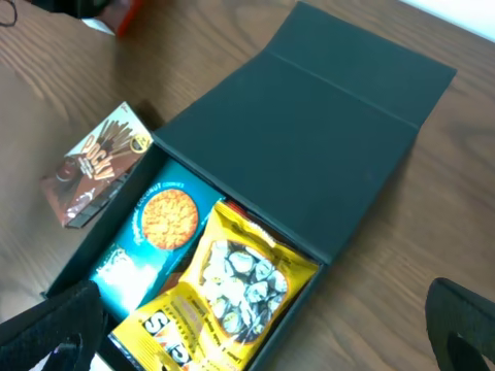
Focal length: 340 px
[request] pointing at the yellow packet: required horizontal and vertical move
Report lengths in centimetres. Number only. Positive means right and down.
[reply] -5.4, 16.8
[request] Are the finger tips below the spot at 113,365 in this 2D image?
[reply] no
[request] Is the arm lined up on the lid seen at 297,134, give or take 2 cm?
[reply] no
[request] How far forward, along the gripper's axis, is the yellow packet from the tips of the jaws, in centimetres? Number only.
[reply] 14.2
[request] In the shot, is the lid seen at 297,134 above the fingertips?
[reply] yes
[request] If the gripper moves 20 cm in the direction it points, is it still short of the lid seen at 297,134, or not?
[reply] yes
